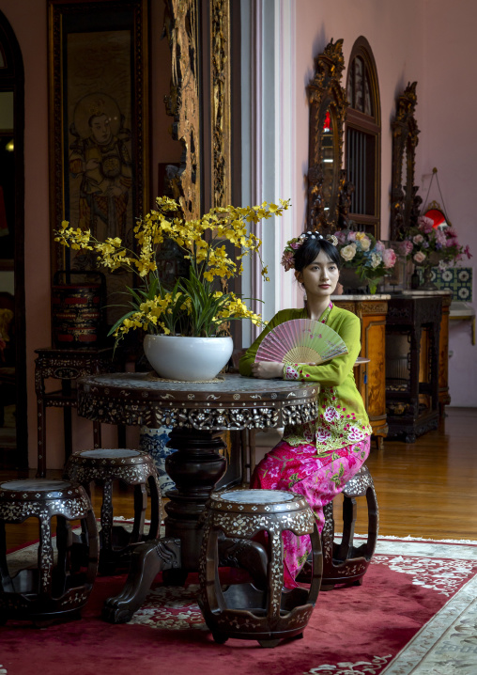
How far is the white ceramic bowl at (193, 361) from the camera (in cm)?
558.1
